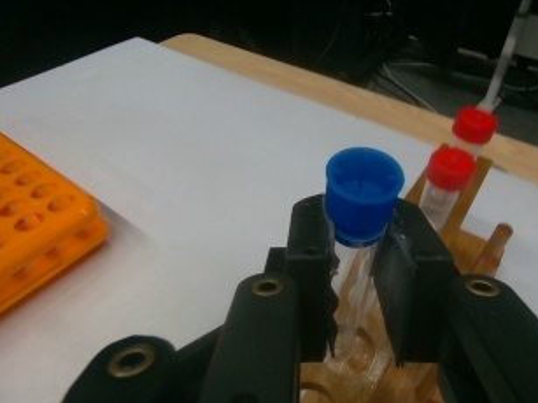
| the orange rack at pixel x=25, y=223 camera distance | 259 millimeters. |
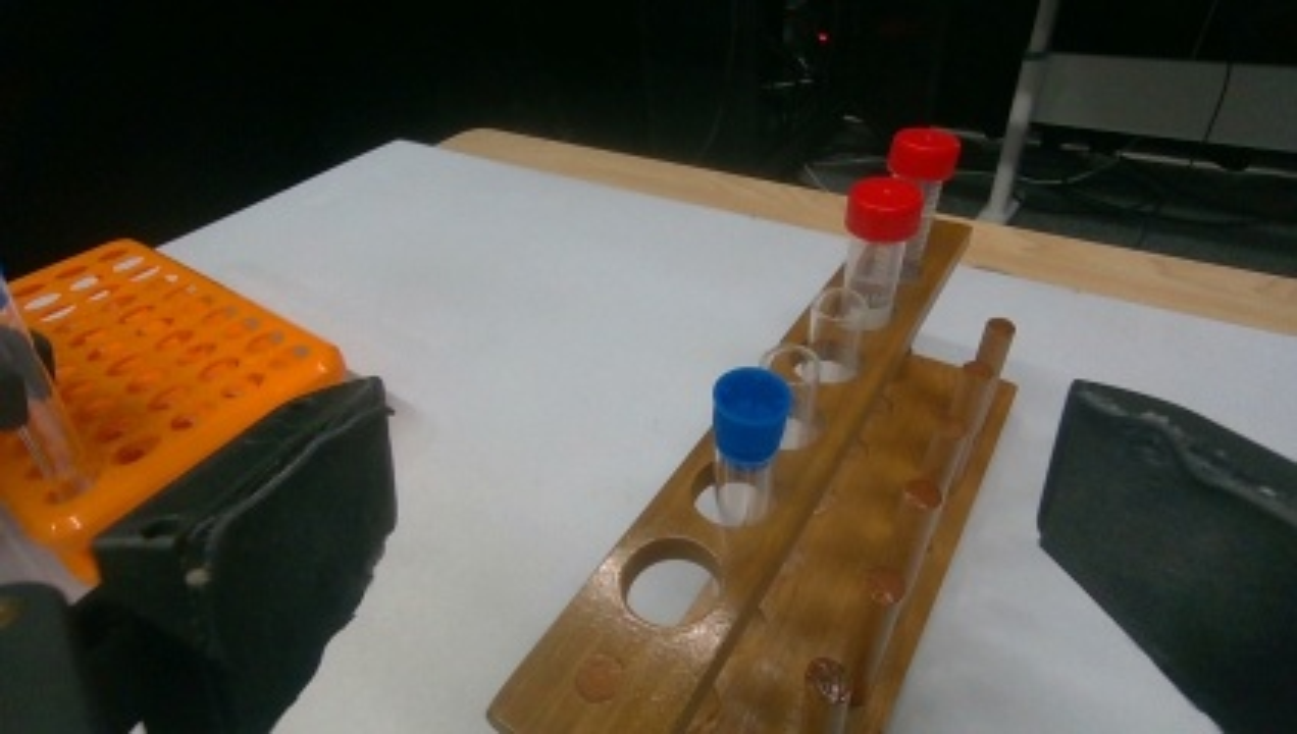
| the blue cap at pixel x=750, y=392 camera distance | 141 millimeters. |
